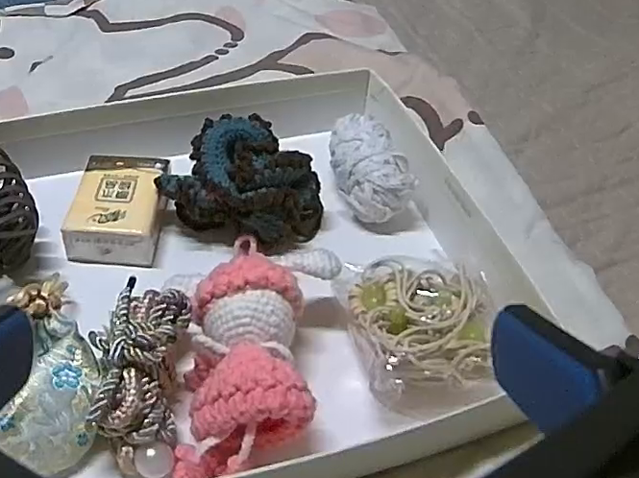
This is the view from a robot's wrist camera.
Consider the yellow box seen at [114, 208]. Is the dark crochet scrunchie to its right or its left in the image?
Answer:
right
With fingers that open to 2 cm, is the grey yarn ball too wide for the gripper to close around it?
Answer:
yes
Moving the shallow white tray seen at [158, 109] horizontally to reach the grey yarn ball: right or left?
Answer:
right
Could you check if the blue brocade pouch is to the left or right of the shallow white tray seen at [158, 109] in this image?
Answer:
left
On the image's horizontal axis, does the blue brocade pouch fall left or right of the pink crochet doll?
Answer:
left
